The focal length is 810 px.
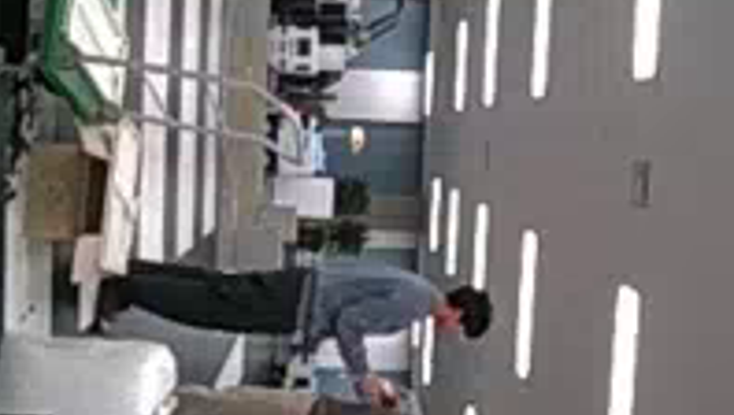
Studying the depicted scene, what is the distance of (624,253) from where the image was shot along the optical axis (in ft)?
15.47

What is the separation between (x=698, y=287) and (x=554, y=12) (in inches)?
135.54

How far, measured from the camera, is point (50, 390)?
97.84 inches

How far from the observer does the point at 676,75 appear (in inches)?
161.58

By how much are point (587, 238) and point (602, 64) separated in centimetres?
117.3

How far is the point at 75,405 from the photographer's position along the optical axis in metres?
2.48

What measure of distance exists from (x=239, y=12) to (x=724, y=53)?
15.749 ft

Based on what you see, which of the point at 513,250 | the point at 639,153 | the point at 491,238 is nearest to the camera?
the point at 639,153

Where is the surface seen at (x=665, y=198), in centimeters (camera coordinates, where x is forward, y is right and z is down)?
(417.5, 154.0, -5.0)

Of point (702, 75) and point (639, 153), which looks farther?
point (639, 153)

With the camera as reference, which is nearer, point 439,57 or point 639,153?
point 639,153

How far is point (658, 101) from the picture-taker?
431.2 centimetres

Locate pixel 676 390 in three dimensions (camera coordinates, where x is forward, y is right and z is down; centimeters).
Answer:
(392.0, 149.2, 88.5)

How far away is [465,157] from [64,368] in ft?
27.40

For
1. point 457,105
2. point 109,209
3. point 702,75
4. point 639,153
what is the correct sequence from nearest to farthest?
point 109,209 → point 702,75 → point 639,153 → point 457,105

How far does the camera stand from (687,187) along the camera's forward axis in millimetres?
3909

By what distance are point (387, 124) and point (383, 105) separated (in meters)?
0.30

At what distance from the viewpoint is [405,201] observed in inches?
509.09

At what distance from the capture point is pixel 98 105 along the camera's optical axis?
280.0cm

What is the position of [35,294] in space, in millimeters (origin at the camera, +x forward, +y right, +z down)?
(2865, -1188, 311)

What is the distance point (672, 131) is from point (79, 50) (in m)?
2.97

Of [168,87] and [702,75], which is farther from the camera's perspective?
[168,87]

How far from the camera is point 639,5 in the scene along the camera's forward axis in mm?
4507
